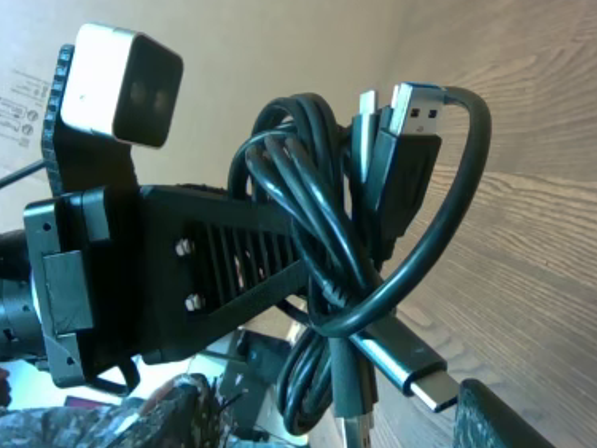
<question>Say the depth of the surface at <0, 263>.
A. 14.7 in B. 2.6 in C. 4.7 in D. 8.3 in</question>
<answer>D</answer>
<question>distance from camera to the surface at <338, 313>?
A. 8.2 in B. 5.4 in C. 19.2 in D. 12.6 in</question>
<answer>B</answer>
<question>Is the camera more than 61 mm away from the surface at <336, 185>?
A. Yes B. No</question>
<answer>A</answer>
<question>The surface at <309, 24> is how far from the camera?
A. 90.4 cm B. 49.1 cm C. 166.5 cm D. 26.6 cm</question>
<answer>A</answer>
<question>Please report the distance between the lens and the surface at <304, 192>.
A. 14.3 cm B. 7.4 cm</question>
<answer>A</answer>
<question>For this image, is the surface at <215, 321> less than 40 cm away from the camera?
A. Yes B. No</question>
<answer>A</answer>
